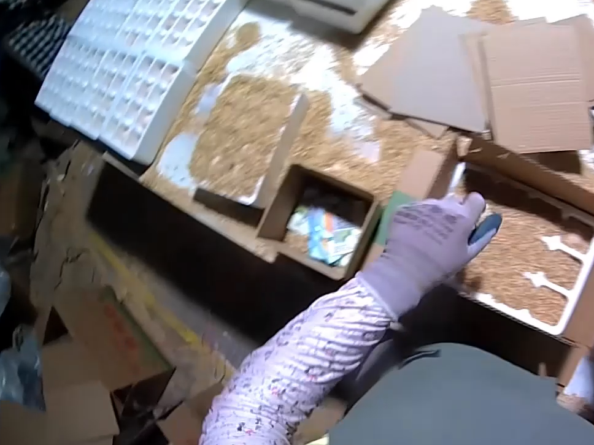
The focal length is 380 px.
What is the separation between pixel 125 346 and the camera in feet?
4.544

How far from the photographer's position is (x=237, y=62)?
829 millimetres

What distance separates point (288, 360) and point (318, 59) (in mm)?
635

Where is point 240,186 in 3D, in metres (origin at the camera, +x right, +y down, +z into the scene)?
(-0.107, -0.067, 0.701)

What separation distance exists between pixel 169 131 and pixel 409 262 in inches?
27.47

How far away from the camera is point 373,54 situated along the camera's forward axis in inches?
28.43

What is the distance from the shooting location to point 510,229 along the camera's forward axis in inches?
18.41

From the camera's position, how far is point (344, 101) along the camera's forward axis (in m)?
0.731

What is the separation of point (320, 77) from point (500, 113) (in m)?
0.370

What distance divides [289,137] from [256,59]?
244 mm

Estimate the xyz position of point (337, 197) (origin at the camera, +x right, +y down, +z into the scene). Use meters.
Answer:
(0.073, -0.045, 0.685)

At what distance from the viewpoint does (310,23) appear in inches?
30.60

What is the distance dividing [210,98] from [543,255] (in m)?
0.769

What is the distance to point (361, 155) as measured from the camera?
701mm

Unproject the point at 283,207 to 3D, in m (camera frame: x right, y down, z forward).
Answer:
(-0.023, -0.026, 0.659)

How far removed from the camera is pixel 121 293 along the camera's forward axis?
1.721 meters

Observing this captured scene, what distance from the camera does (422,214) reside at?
1.176ft

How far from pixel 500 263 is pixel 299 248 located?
14.15 inches
